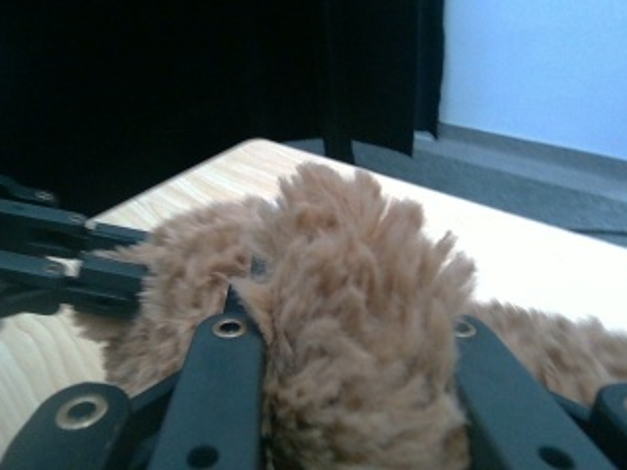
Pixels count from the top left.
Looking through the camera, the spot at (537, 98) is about 1.6 meters away.
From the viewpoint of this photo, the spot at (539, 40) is 1.5 meters away.
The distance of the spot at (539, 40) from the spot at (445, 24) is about 0.4 meters.
